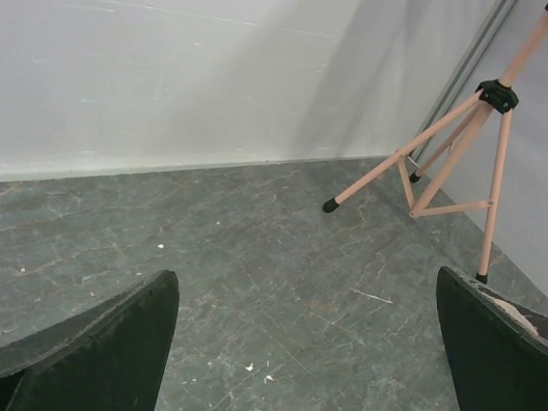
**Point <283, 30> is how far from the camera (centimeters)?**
68.8 centimeters

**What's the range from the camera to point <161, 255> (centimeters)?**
59.3 centimeters

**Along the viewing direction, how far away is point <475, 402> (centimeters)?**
10.8 centimeters

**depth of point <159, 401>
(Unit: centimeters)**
45.4 centimeters

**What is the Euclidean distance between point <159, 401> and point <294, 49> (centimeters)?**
53.9 centimeters

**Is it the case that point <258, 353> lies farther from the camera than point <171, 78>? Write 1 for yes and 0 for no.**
0

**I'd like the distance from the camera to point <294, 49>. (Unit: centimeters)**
72.0 centimeters

